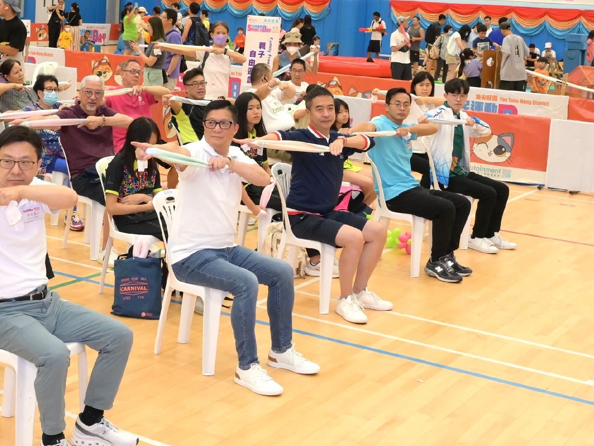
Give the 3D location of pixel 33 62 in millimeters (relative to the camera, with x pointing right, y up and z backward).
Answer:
(-5222, 3176, -18338)

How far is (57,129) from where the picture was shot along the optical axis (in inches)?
350

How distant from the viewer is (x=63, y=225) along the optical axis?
1035 centimetres

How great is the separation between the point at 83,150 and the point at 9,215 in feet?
12.0

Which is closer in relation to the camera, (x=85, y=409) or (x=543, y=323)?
(x=85, y=409)

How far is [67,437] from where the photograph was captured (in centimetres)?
540

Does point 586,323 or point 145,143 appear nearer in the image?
point 145,143

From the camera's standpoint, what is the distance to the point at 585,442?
615 cm

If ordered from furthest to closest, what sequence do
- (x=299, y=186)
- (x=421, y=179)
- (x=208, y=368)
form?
(x=421, y=179), (x=299, y=186), (x=208, y=368)

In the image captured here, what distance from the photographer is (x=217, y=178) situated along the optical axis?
253 inches

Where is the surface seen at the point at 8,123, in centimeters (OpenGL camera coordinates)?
(-263, 90, -846)

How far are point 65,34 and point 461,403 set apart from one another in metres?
17.5

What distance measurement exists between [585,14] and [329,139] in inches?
795

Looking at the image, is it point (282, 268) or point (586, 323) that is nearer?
point (282, 268)

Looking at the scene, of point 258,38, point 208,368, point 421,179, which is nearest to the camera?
point 208,368

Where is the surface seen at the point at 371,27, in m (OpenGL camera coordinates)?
(2.19, 5.88, -28.47)

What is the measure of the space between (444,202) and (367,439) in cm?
390

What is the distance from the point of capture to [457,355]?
7.49 metres

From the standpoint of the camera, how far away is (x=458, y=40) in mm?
22375

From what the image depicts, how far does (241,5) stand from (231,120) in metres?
25.7

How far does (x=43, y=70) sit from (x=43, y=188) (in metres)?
10.5

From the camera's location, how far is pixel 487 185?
1057cm

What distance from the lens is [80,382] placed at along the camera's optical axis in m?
5.71
